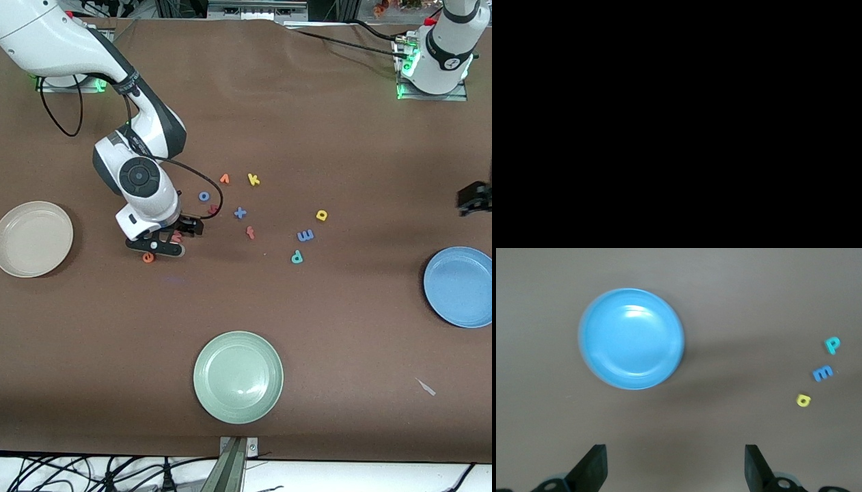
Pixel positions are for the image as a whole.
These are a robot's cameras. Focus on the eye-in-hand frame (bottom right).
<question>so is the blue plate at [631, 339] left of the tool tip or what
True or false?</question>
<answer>True</answer>
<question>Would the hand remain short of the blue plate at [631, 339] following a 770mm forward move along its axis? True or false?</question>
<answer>False</answer>
